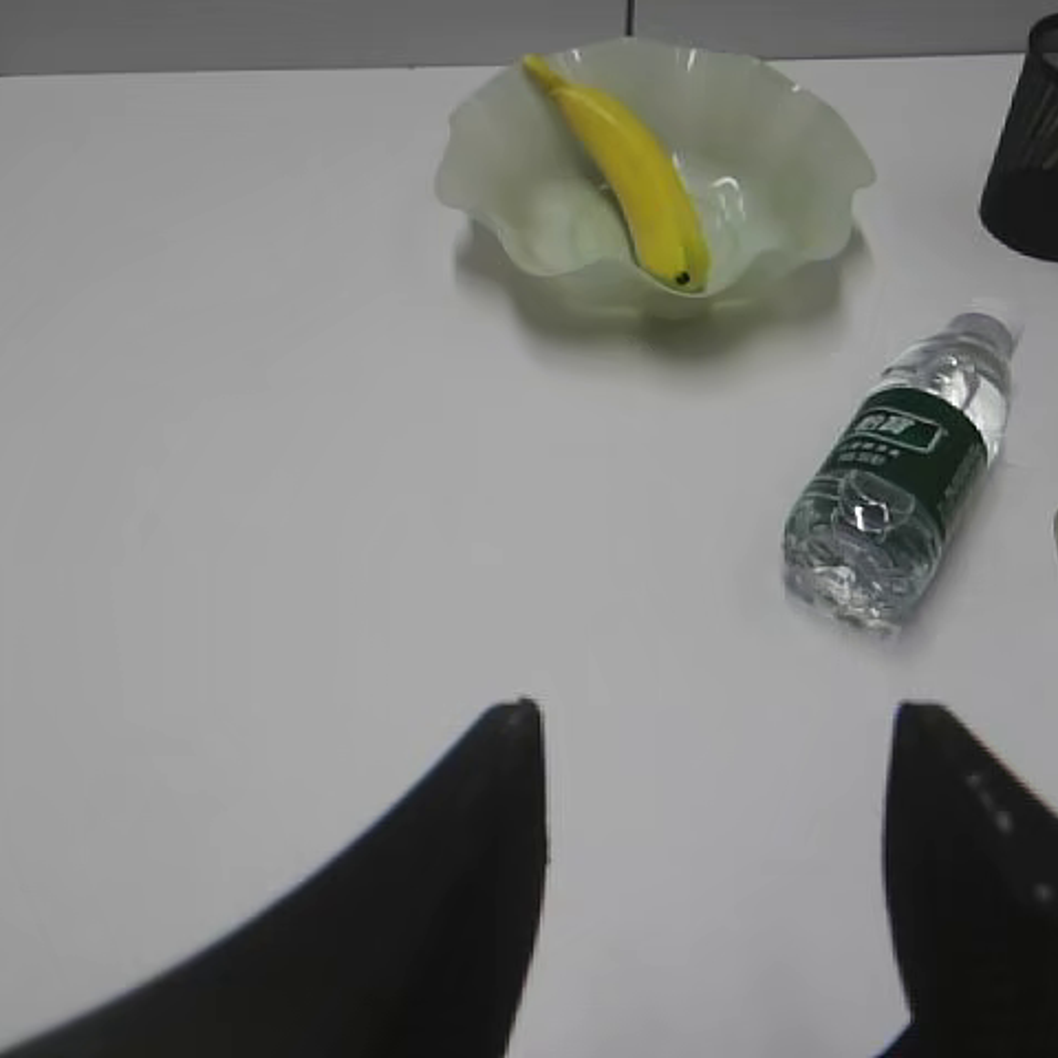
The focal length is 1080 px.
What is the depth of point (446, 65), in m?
0.67
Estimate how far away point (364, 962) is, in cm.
7.1
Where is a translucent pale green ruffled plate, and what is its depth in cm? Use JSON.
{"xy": [770, 159], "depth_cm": 59.3}
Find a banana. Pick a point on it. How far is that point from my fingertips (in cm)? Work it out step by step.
Where the fingertips would meet: pixel (711, 772), depth ≈ 12.0 cm
Banana: pixel (662, 221), depth ≈ 51.3 cm
Forward = object depth - fingertip depth = 51.3 - 12.0 = 39.3 cm
Right of the fingertips ≈ -1.6 cm
Down from the fingertips ≈ -15.7 cm
Total distance = √(forward² + right² + down²) = √(39.3² + (-1.6)² + (-15.7)²) = 42.4 cm
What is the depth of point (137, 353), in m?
0.49
